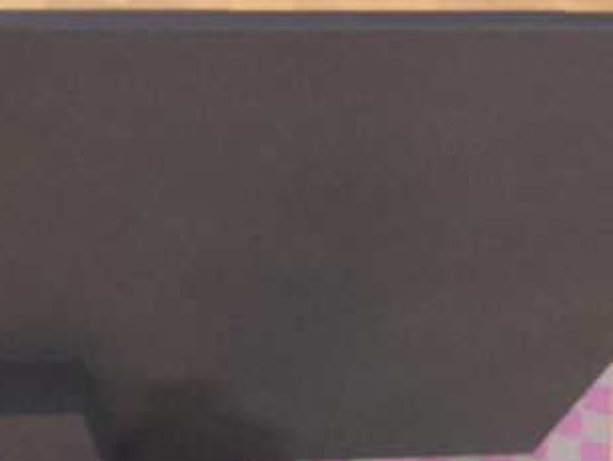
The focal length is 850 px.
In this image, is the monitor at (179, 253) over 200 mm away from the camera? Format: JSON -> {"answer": true}
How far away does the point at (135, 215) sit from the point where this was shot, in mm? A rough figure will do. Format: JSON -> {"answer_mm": 305}
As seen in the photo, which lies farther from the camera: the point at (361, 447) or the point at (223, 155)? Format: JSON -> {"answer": "point at (361, 447)"}
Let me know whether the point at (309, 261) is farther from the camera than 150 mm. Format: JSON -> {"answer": true}
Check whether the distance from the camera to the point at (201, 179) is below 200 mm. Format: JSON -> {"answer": false}
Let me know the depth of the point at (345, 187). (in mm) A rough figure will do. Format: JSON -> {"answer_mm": 299}
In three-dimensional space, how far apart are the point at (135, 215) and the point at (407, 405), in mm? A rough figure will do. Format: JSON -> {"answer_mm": 229}
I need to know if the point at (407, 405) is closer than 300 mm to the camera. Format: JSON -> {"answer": false}
